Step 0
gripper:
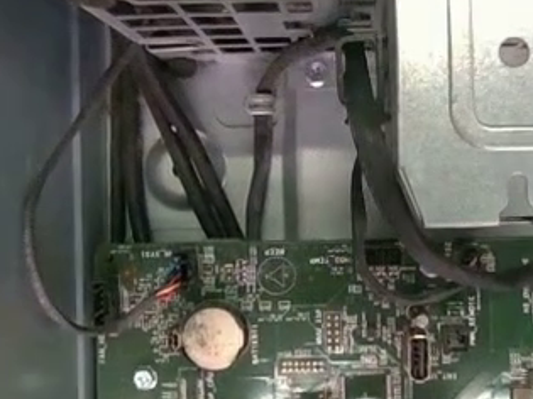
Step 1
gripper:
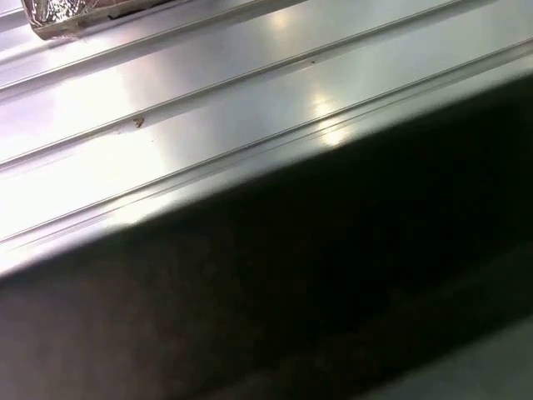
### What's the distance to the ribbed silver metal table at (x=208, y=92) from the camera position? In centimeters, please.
18.8

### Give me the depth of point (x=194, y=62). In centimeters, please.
19.1

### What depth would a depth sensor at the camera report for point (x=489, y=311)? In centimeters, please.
17.4

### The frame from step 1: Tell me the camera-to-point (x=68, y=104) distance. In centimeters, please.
18.5

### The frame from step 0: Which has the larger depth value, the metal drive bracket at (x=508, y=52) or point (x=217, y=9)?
point (x=217, y=9)

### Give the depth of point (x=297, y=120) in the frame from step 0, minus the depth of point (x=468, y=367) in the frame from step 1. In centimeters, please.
6.4

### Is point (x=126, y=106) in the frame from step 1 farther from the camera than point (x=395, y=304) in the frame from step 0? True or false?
False.

